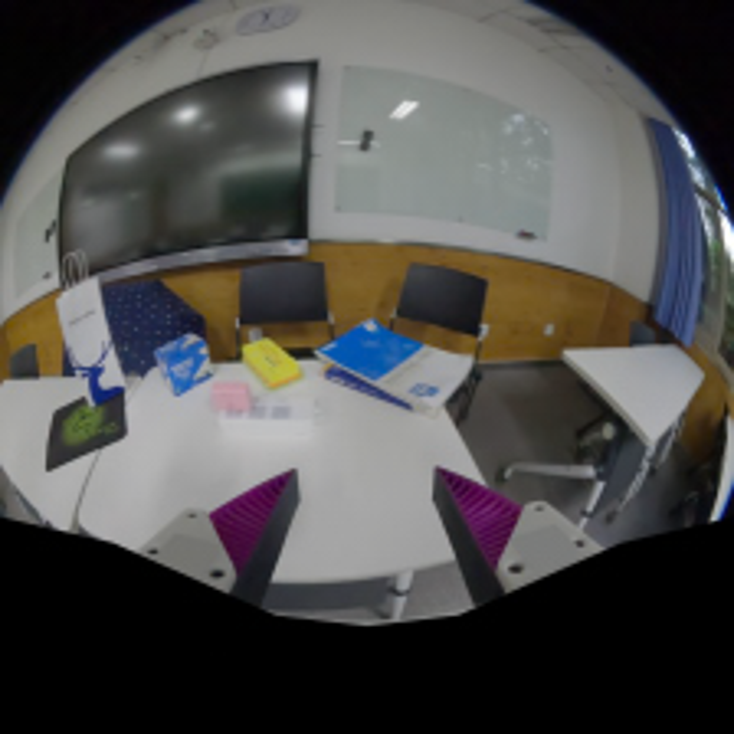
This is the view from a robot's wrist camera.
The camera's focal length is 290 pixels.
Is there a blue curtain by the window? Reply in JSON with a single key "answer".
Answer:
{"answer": "yes"}
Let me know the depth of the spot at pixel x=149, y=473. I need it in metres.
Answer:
0.350 metres
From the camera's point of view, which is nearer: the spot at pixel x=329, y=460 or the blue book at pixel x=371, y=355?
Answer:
the spot at pixel x=329, y=460
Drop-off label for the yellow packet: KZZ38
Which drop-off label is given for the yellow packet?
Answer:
Label KZZ38
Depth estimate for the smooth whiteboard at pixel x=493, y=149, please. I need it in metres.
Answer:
1.250 metres
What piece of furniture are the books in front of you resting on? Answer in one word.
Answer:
Table
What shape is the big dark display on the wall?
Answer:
Rectangular
